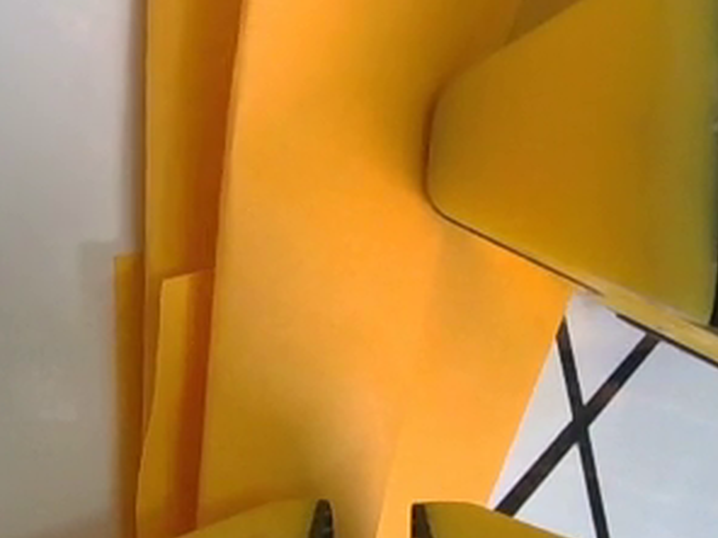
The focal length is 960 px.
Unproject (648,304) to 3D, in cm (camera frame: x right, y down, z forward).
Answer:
(2.6, 0.3, 8.6)

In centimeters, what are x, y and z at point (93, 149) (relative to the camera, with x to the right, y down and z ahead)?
(-2.4, -1.1, 8.6)

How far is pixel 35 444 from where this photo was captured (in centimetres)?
8.3

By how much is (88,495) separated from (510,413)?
6.9 cm

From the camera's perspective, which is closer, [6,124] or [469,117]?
[6,124]

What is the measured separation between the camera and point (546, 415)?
0.148 m

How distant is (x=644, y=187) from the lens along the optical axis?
0.276 ft

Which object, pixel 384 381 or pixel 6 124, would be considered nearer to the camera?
pixel 6 124

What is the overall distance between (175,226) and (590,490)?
9.7 cm

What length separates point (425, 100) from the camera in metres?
0.109

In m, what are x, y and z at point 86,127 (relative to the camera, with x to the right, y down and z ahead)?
(-0.024, -0.013, 0.085)

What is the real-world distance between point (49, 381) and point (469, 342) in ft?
0.199

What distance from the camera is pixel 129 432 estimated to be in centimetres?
9.0

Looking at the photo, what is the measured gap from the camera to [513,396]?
0.139 meters

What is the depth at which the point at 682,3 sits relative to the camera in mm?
82

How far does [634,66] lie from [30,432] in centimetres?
6.2

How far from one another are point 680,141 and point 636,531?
110mm

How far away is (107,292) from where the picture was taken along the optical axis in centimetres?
8.8

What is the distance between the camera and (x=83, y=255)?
0.281ft
